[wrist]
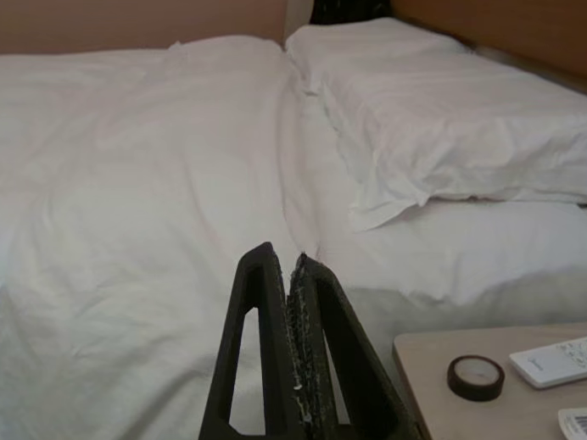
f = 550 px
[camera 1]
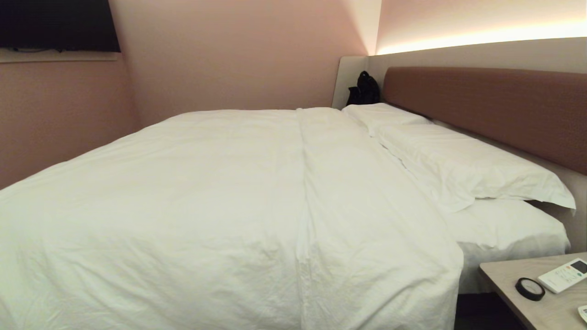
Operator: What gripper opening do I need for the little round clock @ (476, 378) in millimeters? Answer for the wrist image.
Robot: 55
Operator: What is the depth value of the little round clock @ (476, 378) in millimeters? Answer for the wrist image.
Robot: 569
